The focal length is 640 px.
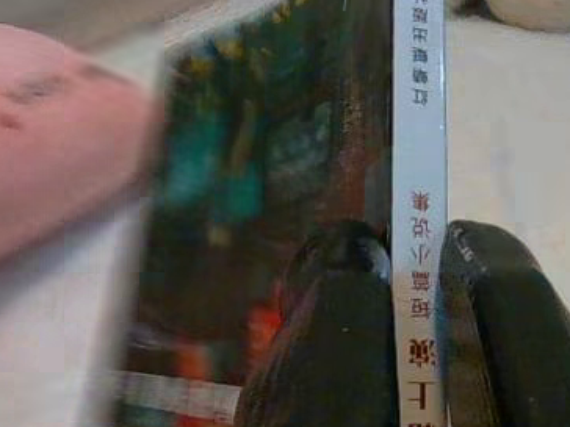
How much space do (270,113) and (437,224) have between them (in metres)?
0.084

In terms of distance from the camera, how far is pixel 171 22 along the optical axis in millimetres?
989

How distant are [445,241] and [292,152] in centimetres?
7.2

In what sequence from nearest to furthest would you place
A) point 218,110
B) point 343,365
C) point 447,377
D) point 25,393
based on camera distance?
1. point 343,365
2. point 447,377
3. point 218,110
4. point 25,393

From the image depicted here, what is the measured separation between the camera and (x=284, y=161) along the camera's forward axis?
0.158 metres

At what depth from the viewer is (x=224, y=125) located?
0.600ft

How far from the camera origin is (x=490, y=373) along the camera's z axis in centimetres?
6.5

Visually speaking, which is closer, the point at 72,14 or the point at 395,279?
the point at 395,279

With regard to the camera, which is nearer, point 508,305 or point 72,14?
point 508,305

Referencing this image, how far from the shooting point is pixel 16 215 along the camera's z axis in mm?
365

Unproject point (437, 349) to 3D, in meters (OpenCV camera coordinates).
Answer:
(0.021, 0.019, 0.088)

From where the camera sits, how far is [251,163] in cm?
16.8

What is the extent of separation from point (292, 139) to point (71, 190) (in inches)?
10.94

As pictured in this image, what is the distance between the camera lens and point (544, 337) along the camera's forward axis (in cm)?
6.6

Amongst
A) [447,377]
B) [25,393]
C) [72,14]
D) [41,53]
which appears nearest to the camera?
[447,377]

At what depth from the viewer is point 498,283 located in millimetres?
74

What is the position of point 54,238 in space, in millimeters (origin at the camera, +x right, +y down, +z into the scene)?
(-149, 16, 439)

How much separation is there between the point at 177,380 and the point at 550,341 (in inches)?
4.16

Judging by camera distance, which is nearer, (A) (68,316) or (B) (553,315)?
(B) (553,315)

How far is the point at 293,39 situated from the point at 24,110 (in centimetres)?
27.2

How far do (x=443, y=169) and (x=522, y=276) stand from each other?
0.084 ft

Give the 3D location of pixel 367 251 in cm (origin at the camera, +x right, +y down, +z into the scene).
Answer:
(1.1, 0.5, 8.6)

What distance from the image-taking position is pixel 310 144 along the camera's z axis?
0.152m
